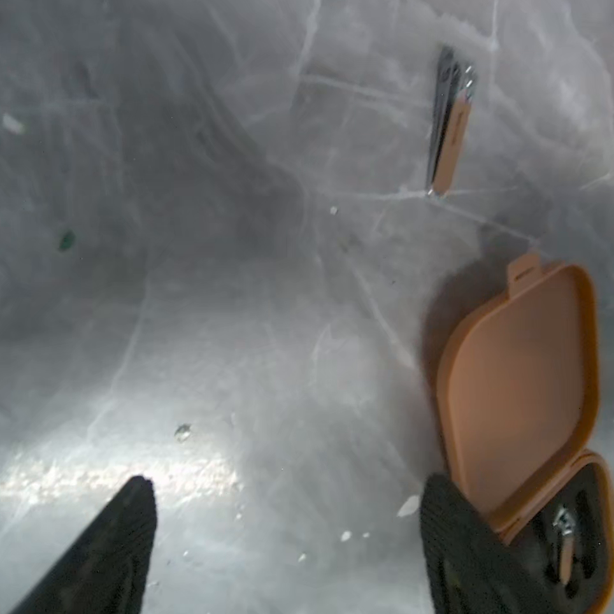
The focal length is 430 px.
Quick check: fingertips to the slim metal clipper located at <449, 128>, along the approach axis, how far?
The slim metal clipper located at <449, 128> is 4.9 inches ahead.
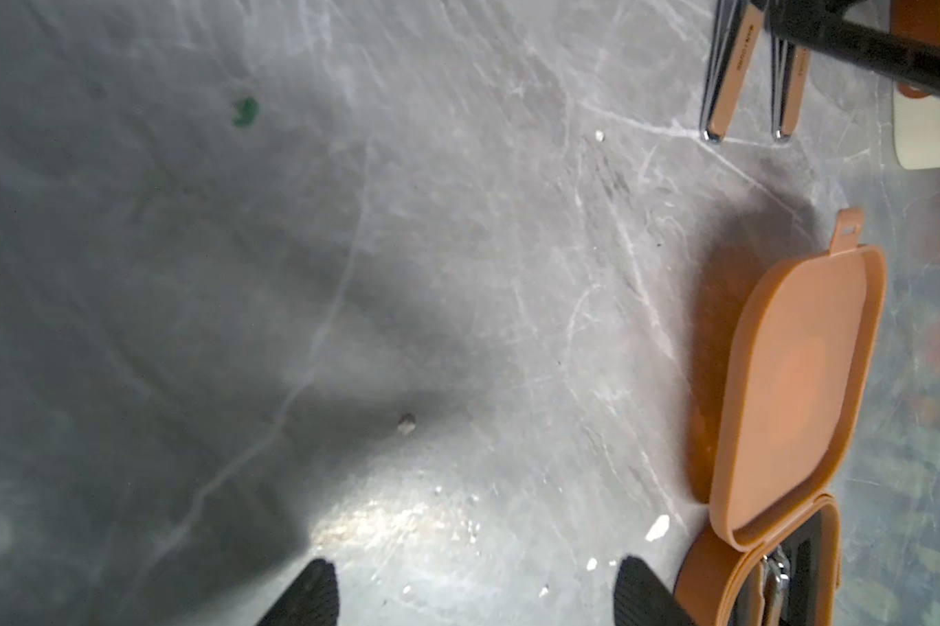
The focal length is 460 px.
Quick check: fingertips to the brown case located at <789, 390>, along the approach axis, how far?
The brown case located at <789, 390> is 3.5 inches ahead.
